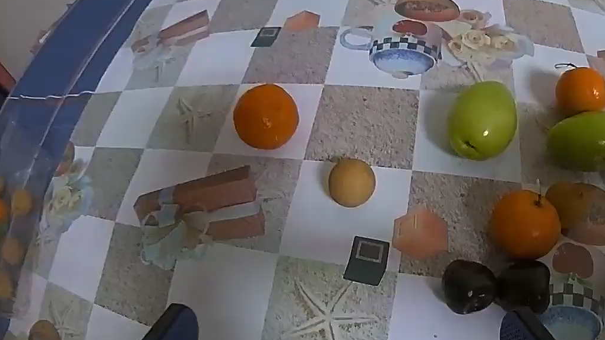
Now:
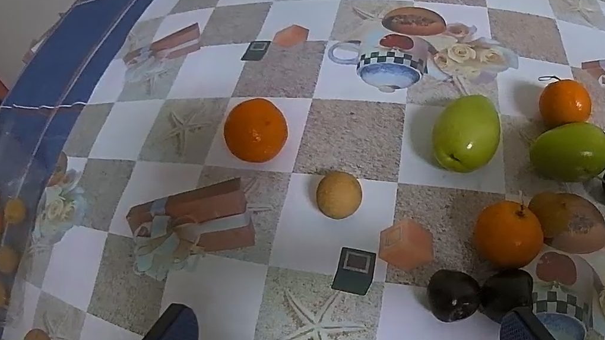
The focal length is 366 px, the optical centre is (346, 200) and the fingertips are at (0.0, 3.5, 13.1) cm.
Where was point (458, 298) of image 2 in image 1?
[474, 289]
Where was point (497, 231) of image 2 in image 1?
[513, 221]
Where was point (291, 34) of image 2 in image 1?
[302, 20]
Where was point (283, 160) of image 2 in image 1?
[294, 147]
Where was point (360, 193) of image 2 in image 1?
[373, 181]
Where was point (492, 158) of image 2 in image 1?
[508, 146]
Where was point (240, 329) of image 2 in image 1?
[249, 320]
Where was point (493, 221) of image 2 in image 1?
[510, 210]
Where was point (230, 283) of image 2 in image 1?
[239, 272]
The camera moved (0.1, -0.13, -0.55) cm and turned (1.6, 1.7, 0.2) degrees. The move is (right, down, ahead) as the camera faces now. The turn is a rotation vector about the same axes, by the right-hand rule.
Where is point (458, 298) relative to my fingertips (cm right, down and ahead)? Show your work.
Match in image 1: (474, 289)
Lens distortion: small
Corrected for the turn = (474, 289) rotated by (-1.6, -1.7, -0.2) degrees = (463, 299)
Parallax in x = 463 - 458 = 5 px, too small to triangulate
Estimated depth: about 16.3 cm
Right of the camera: about 5.3 cm
Down from the camera: about 4.6 cm
From the fingertips = (right, down, depth) - fingertips = (5.3, 4.6, 16.3) - (0.0, 3.5, 13.1) = (5.3, 1.1, 3.2) cm
Would closing now pinch that exact spot? no
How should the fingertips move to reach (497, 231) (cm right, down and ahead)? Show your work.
Match in image 1: (513, 221)
Lens distortion: too large to triangulate
Estimated depth: about 16.8 cm
Right of the camera: about 7.4 cm
Down from the camera: about 1.5 cm
From the fingertips = (right, down, depth) - fingertips = (7.4, 1.5, 16.8) - (0.0, 3.5, 13.1) = (7.4, -2.0, 3.7) cm
Would closing now pinch that exact spot? no
